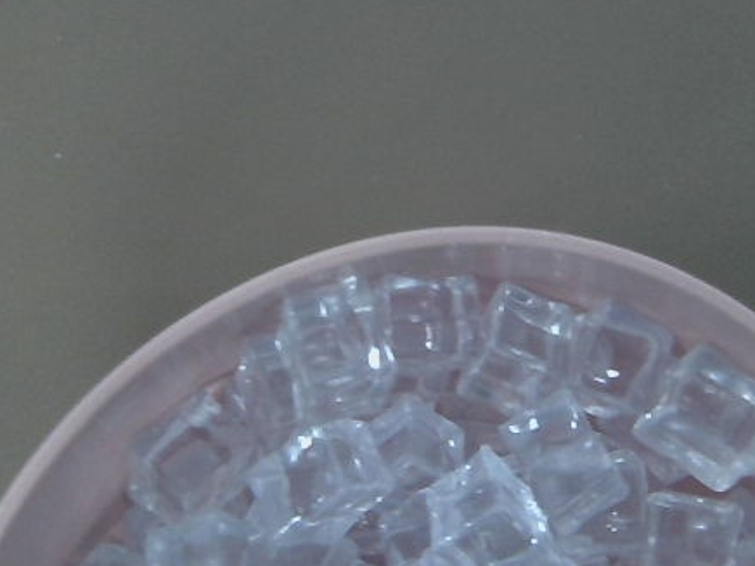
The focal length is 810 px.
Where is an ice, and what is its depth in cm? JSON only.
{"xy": [716, 421], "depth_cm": 18.5}
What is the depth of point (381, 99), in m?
0.256
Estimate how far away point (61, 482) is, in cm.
17.4
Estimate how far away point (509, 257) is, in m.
0.173
